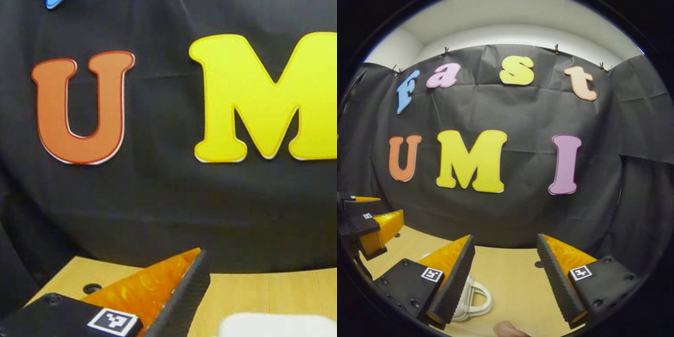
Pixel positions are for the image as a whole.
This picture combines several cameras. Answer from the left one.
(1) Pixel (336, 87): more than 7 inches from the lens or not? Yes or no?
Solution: Yes
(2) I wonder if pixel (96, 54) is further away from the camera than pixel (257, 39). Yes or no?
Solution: Yes
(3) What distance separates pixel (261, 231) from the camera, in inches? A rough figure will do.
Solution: 24 inches
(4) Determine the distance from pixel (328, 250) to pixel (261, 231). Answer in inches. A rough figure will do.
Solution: 7 inches
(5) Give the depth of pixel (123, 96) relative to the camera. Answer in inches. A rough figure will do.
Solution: 25 inches
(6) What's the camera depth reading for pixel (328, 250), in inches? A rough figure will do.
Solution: 23 inches
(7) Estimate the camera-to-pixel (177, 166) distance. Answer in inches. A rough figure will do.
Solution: 24 inches
